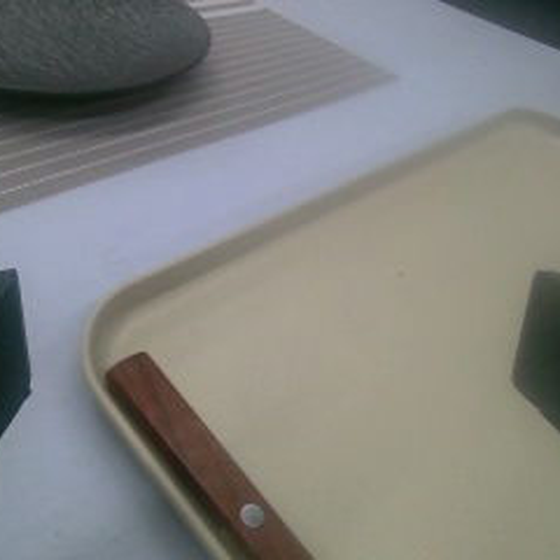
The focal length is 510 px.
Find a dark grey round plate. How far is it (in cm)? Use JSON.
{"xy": [61, 47], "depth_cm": 32.7}
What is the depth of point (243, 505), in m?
0.14
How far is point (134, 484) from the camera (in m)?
0.15
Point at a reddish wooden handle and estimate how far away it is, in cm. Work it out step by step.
Position in the image: (166, 421)
Edges: (185, 484), (225, 452)
Span in the image = √((225 - 185)² + (484 - 452)²) = 51 px
Physical span ≈ 1.4 cm
Depth = focal length × physical span / span in the image = 510 × 1.4 / 51 = 14.0 cm
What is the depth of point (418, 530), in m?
0.15
